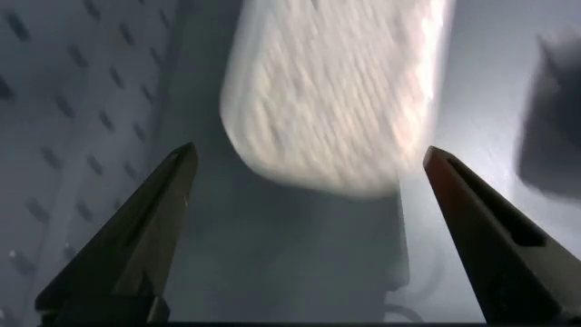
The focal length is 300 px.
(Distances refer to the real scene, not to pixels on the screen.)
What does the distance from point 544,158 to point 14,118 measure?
0.25m

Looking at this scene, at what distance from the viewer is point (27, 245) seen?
0.14 meters

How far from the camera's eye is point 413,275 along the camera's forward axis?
159 millimetres

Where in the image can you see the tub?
(336, 91)

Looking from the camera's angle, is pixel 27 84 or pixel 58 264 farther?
pixel 58 264

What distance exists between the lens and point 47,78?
130 millimetres

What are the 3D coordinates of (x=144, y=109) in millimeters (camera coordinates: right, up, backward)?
(-91, 37, -188)

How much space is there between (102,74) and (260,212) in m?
0.11

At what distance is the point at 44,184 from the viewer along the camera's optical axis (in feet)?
0.45

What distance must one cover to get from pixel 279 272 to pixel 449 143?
0.12 metres

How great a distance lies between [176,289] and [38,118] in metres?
0.12

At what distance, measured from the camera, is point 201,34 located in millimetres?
198

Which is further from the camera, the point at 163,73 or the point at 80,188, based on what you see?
the point at 163,73

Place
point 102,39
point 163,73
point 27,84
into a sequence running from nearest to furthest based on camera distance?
point 27,84 → point 102,39 → point 163,73

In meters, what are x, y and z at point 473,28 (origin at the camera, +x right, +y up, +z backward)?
(0.100, 0.075, -0.159)

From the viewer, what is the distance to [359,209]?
168mm

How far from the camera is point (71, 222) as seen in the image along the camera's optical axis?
15.5 cm

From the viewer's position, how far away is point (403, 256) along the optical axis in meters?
0.16
